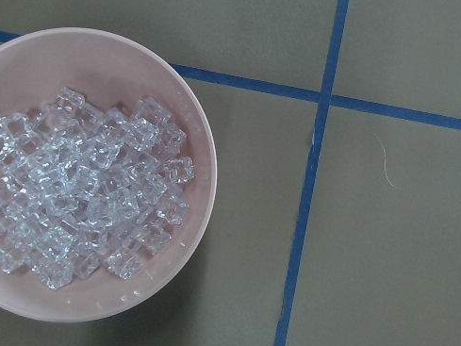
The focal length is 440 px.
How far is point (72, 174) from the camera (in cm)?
34.4
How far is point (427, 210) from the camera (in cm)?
39.8
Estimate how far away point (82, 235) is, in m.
0.344
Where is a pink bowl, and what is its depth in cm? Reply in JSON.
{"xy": [22, 74], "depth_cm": 33.1}
